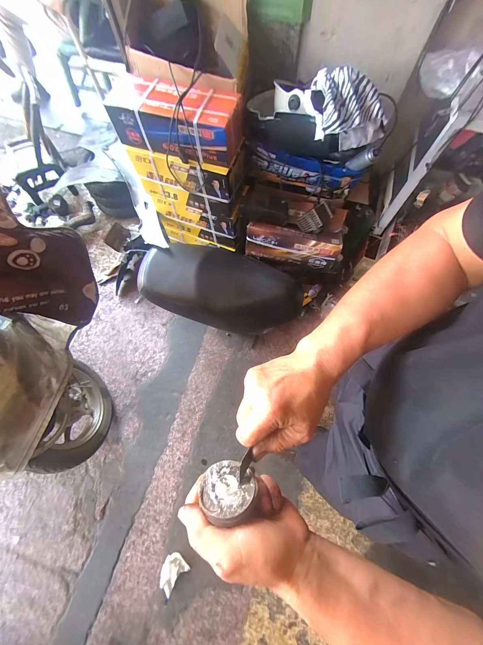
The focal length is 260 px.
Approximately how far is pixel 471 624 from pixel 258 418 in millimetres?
235

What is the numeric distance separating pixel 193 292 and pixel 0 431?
0.685 metres

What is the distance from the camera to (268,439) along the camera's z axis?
0.253m

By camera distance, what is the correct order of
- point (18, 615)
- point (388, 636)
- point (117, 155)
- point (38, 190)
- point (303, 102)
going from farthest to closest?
point (38, 190) > point (117, 155) > point (18, 615) > point (303, 102) > point (388, 636)

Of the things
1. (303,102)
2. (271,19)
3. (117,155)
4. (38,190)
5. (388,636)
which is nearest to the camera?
(388,636)

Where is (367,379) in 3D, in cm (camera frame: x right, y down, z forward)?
(19.3, 8.6, 39.7)

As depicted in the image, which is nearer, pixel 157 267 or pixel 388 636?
pixel 388 636

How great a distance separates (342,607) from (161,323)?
124.2 cm

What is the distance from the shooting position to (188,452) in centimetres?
113.6

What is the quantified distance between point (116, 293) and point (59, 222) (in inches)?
20.16

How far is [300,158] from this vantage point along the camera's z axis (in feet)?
2.940

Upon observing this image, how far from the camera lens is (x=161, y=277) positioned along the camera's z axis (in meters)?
1.020

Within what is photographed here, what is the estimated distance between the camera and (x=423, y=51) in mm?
769

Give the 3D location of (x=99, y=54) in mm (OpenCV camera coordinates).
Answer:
(-734, -1386, 1344)

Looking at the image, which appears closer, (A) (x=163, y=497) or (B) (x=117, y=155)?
(A) (x=163, y=497)

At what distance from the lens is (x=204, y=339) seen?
1296mm

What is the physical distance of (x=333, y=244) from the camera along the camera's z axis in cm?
101.6

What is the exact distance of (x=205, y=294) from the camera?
3.394 feet

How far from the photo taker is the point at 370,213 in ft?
3.575

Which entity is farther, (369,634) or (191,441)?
(191,441)

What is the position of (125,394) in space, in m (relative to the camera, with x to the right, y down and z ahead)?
(-0.543, 0.335, 1.214)

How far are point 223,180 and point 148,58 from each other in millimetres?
407

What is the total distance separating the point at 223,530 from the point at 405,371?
0.237m
